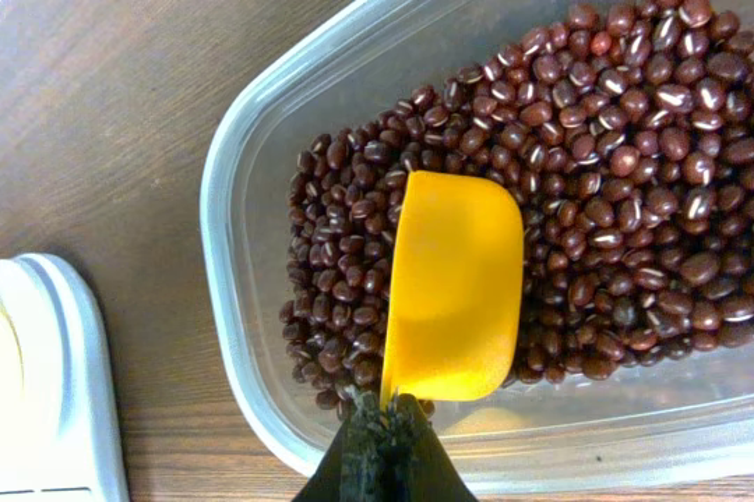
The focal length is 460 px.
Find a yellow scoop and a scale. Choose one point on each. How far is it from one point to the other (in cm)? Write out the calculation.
Yellow scoop: pixel (457, 278), depth ~ 10.9 cm
Scale: pixel (59, 465), depth ~ 28.6 cm
Offset across the image ~ 26.3 cm
Depth offset = 28.6 - 10.9 = 17.7 cm
Straight-line distance = sqrt(offset across the image**2 + depth offset**2) = sqrt(26.3**2 + 17.7**2) = 31.7 cm
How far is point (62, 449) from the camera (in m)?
0.28
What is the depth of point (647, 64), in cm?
10.9
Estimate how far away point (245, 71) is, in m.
0.24
